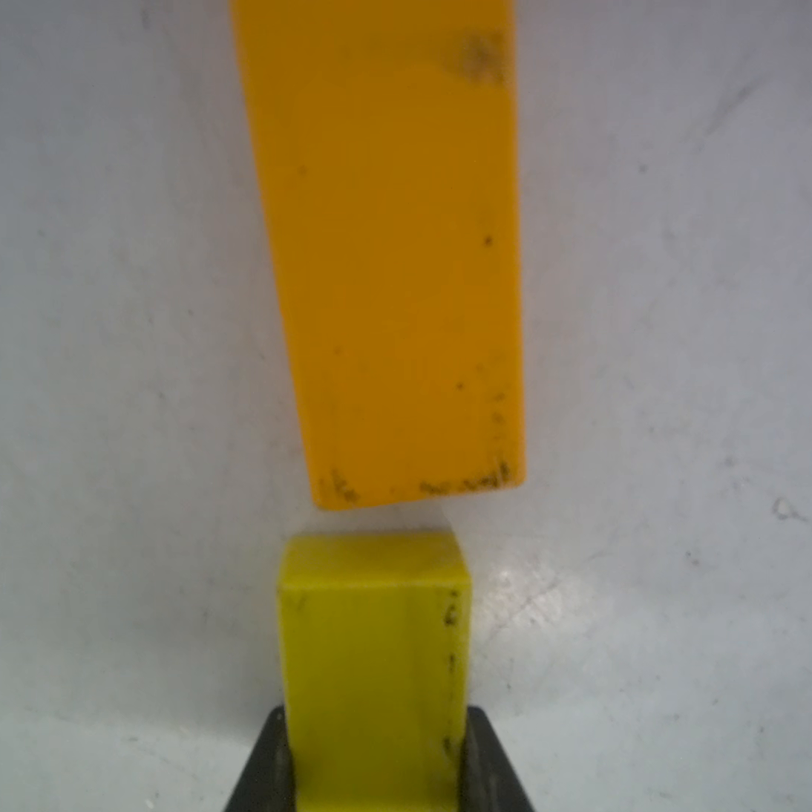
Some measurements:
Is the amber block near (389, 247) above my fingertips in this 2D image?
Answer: yes
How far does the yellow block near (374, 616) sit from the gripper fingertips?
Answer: 37 mm
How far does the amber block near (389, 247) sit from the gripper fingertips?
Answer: 82 mm
